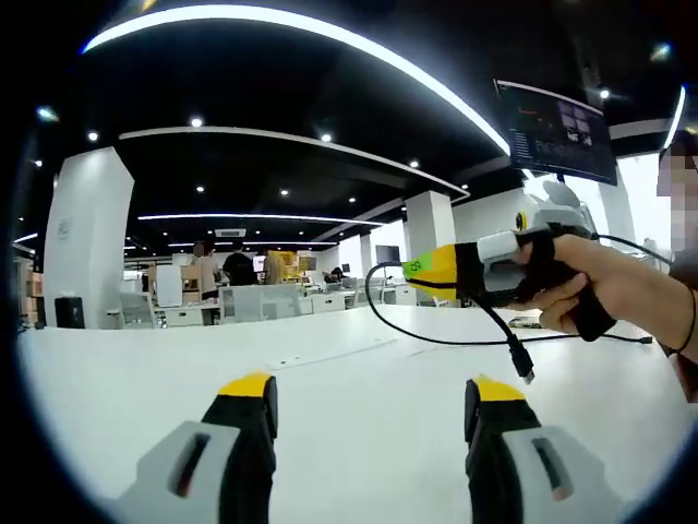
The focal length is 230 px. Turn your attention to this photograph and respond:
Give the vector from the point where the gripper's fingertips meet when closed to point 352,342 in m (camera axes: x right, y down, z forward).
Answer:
(-0.030, 0.127, 0.412)

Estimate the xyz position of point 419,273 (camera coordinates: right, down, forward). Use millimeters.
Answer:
(44, 4, 190)

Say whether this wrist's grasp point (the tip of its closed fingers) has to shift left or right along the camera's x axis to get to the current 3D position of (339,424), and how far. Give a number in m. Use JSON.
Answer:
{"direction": "left", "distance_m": 0.026}

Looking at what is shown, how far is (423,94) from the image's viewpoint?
208.1cm

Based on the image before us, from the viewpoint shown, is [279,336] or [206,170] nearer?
[279,336]

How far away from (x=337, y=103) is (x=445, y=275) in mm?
2849

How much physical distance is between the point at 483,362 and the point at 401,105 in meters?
2.951

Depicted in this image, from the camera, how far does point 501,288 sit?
0.155 metres

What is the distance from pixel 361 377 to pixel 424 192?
15.105 ft

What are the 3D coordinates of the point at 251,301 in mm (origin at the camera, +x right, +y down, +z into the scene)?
(-734, 211, 1325)

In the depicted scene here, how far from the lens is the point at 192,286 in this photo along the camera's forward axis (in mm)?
2479

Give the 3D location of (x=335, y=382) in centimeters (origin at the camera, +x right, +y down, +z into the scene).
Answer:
(-4.6, 17.0, 31.1)

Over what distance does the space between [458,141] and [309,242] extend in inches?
179.76

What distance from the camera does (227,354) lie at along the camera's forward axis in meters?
0.436

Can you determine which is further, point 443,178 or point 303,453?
point 443,178

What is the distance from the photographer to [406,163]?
146.55 inches

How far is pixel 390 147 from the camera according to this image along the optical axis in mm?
3264

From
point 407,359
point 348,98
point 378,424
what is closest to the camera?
point 378,424

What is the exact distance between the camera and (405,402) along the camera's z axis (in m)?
0.240

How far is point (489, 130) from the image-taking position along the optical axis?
2.132 metres

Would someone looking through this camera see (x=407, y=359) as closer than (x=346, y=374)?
No

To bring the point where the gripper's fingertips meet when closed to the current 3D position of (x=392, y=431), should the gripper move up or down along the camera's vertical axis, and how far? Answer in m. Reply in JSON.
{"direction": "down", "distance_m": 0.109}

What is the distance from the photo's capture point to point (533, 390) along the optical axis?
0.193 meters

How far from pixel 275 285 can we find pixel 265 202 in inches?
157.06

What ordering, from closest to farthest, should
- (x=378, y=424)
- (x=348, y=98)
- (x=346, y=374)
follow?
1. (x=378, y=424)
2. (x=346, y=374)
3. (x=348, y=98)

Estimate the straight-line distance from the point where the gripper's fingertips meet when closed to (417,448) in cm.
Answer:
12.0

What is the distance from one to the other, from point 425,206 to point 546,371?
4.515 m
